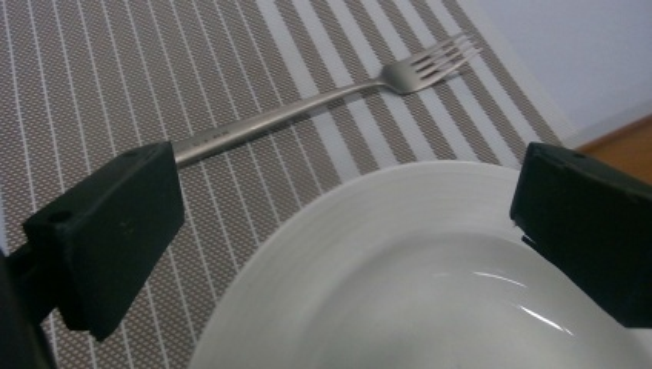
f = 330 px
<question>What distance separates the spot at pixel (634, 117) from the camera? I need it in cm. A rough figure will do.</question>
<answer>21</answer>
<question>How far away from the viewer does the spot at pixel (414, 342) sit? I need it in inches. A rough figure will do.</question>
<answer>5</answer>
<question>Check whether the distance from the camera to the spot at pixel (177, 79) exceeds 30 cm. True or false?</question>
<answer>False</answer>
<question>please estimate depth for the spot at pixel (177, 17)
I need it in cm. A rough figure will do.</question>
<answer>20</answer>
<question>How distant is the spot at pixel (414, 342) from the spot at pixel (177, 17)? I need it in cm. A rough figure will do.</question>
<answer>22</answer>
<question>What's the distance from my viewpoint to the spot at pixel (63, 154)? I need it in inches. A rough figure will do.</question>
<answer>6</answer>
